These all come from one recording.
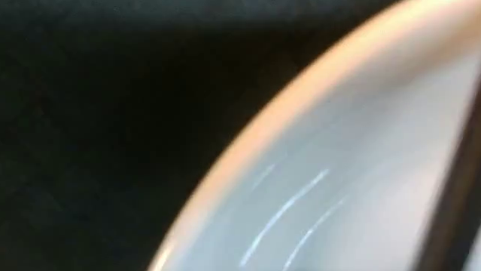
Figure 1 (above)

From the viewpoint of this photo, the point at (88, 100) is 5.4 inches away.
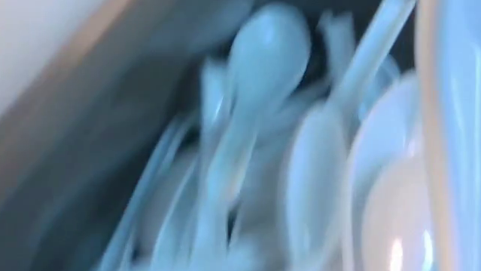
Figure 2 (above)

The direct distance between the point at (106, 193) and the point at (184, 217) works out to 1.7 inches.
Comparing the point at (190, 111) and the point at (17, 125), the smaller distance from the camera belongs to the point at (17, 125).
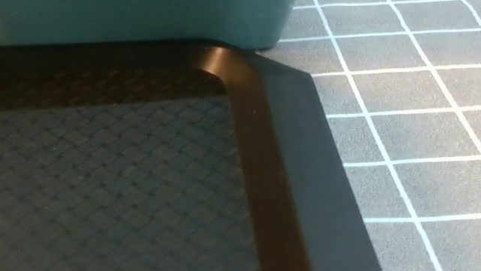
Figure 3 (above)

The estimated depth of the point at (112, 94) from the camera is 14.8 inches.
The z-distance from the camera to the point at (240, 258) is 11.3 inches.
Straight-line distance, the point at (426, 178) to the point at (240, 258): 4.2 inches.
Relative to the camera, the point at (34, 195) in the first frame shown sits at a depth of 5.5 inches.
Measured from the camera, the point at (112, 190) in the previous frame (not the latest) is 12.1 inches away.
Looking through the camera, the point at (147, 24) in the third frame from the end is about 5.2 inches away.
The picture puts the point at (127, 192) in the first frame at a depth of 5.6 inches.
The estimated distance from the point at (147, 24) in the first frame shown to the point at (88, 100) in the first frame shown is 0.8 inches.
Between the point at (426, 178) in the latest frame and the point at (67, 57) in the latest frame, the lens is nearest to the point at (426, 178) in the latest frame.
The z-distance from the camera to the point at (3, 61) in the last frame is 15.1 inches.
